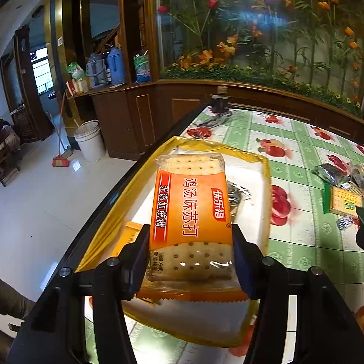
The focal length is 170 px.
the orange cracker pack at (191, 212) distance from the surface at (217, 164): 48 mm
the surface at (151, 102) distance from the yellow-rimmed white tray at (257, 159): 1259 mm
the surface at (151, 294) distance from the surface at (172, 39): 1484 mm
